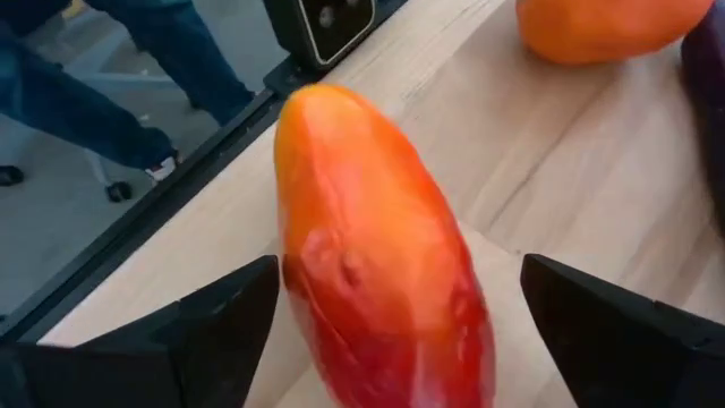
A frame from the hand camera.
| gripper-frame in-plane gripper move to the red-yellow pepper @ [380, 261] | left: 0.6 cm, up: 1.1 cm |
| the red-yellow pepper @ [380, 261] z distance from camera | 9.1 cm |
